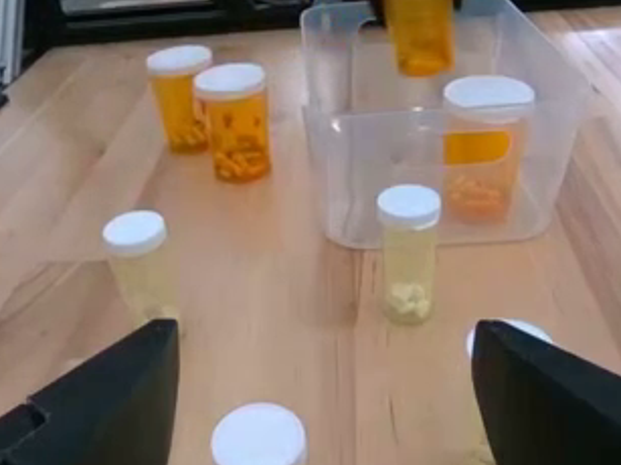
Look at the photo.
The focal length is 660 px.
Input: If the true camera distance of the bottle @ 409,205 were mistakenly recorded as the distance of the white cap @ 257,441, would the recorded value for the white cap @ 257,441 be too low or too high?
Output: Too high.
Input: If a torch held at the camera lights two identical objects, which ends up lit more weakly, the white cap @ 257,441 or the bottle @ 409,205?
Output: The bottle.
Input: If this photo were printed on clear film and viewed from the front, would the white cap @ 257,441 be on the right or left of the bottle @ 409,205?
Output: Left.
